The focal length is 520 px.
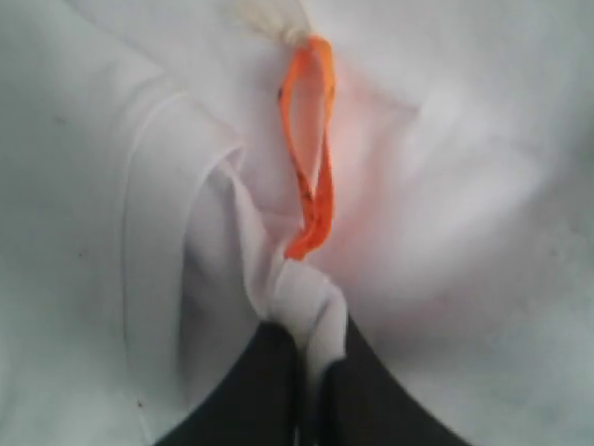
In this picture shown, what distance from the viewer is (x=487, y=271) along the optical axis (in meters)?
0.125

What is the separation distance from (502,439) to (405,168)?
6.7cm

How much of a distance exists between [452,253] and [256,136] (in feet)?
0.197

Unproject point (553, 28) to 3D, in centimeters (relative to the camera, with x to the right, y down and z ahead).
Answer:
(5.8, -4.4, 11.5)

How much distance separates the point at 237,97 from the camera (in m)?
0.142

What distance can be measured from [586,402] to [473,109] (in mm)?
71

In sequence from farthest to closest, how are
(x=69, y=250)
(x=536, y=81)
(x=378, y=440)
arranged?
(x=69, y=250), (x=536, y=81), (x=378, y=440)

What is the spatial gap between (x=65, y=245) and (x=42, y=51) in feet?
0.198

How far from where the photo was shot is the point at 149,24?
0.149 meters

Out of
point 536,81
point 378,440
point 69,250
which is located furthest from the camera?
point 69,250

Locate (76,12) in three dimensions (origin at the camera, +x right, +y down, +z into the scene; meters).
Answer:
(-0.067, -0.064, 0.157)

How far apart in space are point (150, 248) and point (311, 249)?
0.051 metres

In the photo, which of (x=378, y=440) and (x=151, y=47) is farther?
(x=151, y=47)

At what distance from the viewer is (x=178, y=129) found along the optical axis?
146mm

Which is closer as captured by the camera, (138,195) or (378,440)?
(378,440)

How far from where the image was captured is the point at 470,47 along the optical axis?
4.75 inches

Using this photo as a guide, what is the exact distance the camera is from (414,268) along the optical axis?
0.127 m

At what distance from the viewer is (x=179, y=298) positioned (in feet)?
0.499

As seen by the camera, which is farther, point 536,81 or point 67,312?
point 67,312

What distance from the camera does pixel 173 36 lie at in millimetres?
147

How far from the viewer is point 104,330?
0.164 meters

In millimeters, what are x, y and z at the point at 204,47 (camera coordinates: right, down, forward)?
(-26, -49, 144)

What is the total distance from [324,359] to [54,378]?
4.40 inches
